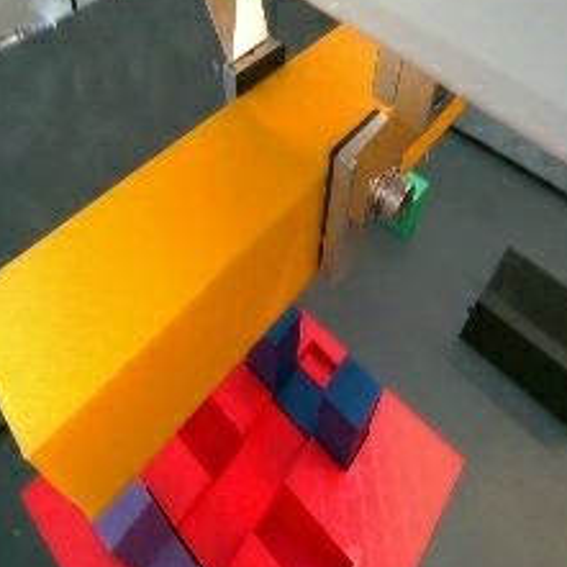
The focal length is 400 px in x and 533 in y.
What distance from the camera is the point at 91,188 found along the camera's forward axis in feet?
1.281

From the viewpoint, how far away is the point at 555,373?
0.354 metres

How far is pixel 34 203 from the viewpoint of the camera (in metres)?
0.363

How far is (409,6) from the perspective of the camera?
0.063 metres

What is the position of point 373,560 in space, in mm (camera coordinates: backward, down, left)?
(-266, 139, -60)

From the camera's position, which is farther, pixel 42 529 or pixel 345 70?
pixel 42 529

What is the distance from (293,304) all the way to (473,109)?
1.165 ft

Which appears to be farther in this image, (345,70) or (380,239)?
(380,239)

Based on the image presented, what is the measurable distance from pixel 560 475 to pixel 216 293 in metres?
0.375

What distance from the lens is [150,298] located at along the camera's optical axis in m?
0.098

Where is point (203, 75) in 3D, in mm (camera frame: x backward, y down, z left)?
(-462, -180, 92)

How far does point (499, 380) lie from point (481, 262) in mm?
114

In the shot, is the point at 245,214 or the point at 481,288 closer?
the point at 245,214

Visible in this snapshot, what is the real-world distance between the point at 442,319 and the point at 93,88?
397mm

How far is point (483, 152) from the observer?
55.4 cm

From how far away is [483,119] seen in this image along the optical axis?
56.3cm

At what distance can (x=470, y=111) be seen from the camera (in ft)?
1.872
